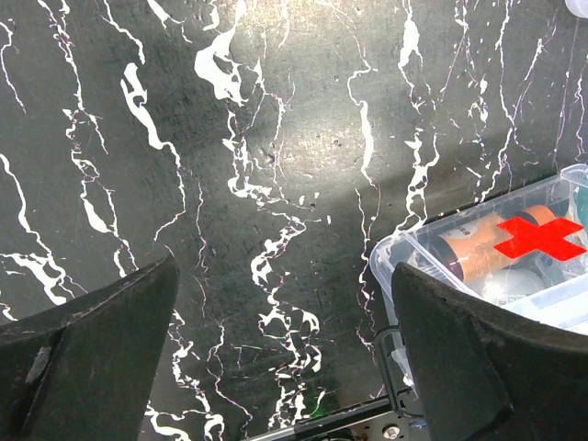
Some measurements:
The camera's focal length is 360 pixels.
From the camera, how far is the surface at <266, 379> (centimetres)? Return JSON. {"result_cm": 34.7}
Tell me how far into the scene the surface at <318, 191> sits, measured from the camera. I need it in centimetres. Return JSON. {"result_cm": 27.0}
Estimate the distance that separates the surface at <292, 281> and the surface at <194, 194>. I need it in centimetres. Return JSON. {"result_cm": 11.0}
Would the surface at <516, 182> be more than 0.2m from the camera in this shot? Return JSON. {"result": true}
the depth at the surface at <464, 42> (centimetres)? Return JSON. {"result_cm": 24.2}
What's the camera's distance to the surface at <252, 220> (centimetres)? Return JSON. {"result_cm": 27.0}
